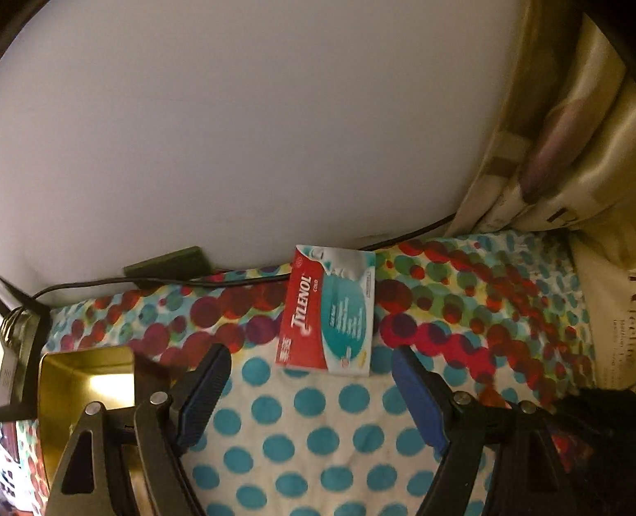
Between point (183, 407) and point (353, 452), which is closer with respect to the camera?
point (183, 407)

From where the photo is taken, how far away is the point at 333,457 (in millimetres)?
141

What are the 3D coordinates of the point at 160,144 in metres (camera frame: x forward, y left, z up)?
(0.138, 0.108, 0.082)

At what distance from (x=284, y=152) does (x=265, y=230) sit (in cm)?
7.9

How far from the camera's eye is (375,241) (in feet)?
0.85

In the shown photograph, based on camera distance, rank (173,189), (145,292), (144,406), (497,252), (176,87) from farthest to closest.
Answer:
(497,252) > (145,292) > (173,189) > (176,87) > (144,406)

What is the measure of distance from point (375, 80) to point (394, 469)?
10.87 inches

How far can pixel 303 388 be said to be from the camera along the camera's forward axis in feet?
0.57

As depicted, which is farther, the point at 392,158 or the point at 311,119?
the point at 392,158

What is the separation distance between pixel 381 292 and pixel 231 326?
13.7cm

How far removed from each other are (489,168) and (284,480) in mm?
318

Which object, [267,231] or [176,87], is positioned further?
[267,231]

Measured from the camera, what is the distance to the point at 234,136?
5.98 inches

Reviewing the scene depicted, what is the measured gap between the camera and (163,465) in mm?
38

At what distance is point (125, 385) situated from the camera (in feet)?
0.53

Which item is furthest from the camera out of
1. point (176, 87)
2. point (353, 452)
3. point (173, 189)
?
point (173, 189)

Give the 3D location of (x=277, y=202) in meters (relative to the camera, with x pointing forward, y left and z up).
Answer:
(0.204, 0.033, 0.047)

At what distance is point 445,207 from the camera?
23.9 centimetres

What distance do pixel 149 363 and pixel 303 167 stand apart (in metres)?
0.20

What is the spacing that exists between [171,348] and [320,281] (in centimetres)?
14.9

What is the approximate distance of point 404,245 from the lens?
0.26 m

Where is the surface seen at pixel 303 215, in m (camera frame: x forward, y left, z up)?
(0.221, 0.013, 0.037)

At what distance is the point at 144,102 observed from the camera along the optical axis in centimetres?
11.0
